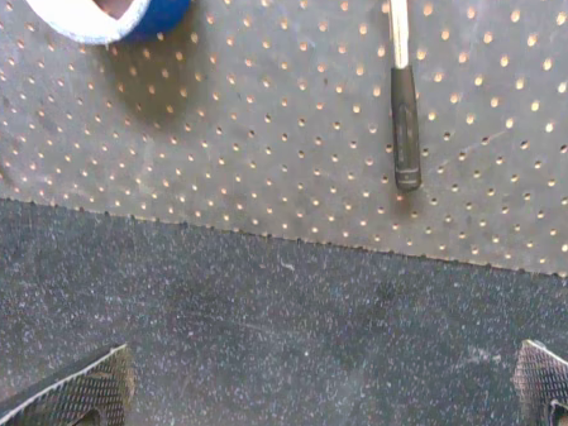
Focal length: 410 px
In the approach direction, what's the distance between the fingertips and the tape roll @ <143, 14> (centimetres)?
20.6
Could you estimate how far the pegboard @ <210, 125> is from the fingertips of the gripper (centimetres)?
26.6
Relative to where the hand is now, is the tape roll @ <143, 14> left or right?
left
